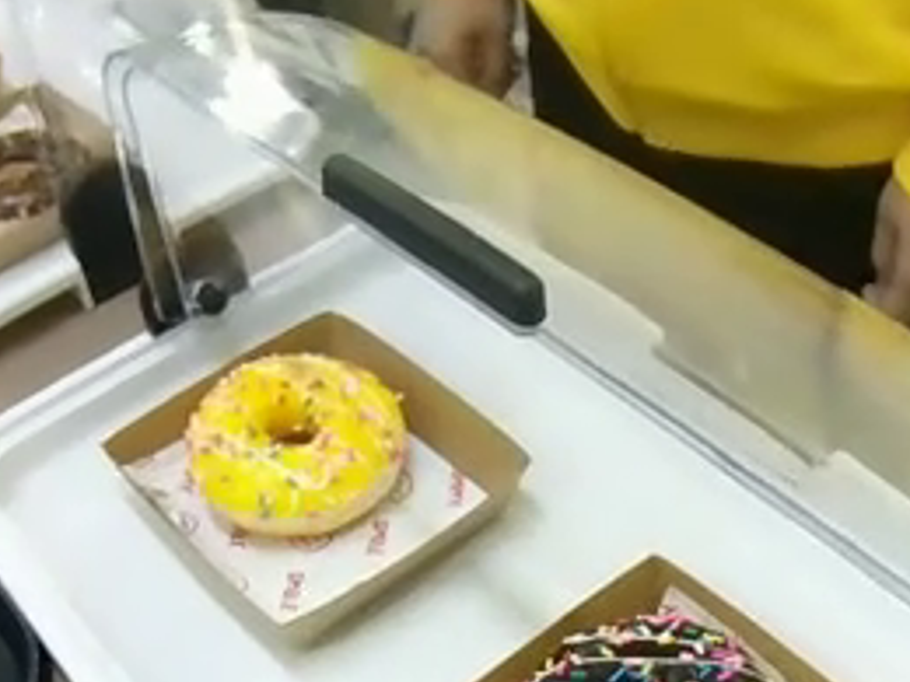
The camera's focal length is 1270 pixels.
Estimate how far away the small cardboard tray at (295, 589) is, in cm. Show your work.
Real span ~ 13.1 cm
Edges: (190, 561), (434, 378)
Span in the image = sqrt((434 - 190)**2 + (561 - 378)**2) = 305 px
Depth = focal length * real span / span in the image = 1270 * 13.1 / 305 = 54.5 cm
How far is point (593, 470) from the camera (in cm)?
53.9
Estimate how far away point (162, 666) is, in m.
0.500
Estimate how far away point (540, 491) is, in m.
0.535
